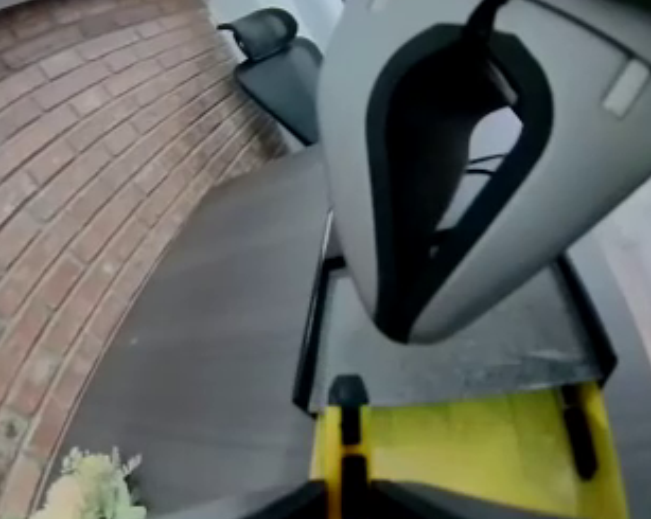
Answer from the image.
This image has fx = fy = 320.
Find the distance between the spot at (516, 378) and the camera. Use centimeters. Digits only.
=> 17.3
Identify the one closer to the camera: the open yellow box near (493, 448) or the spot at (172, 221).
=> open yellow box near (493, 448)
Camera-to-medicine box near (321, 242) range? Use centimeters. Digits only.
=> not found
